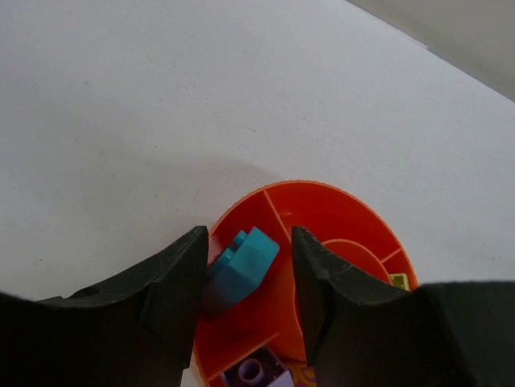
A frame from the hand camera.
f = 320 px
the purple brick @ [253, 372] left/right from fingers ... Right: 0.003 meters.
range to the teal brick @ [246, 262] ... 0.158 meters.
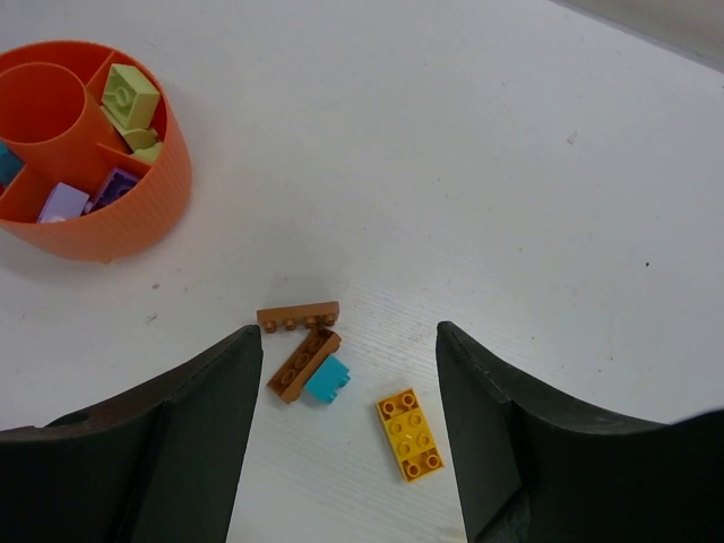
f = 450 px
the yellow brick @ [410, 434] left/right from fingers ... Right: 0.040 meters.
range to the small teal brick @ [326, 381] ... 0.330 meters.
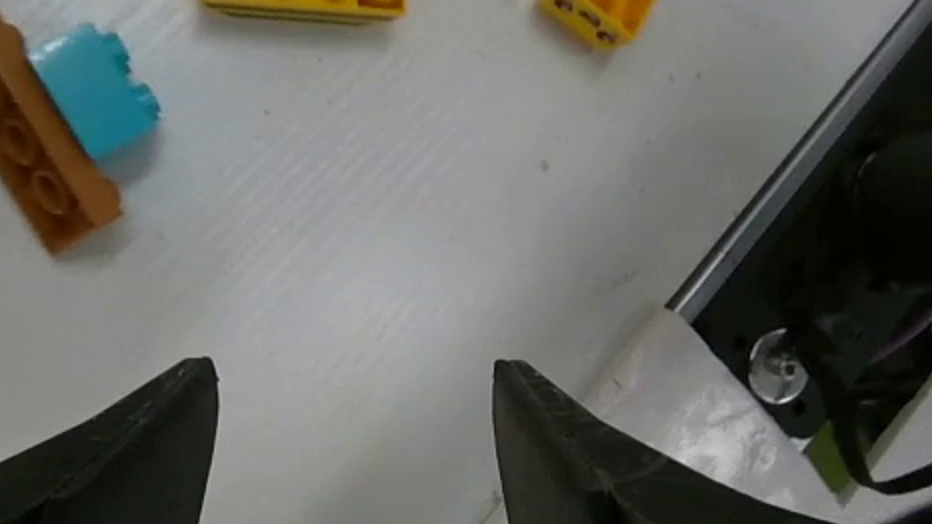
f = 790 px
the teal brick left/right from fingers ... Left: 0.069 meters.
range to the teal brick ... 0.207 meters.
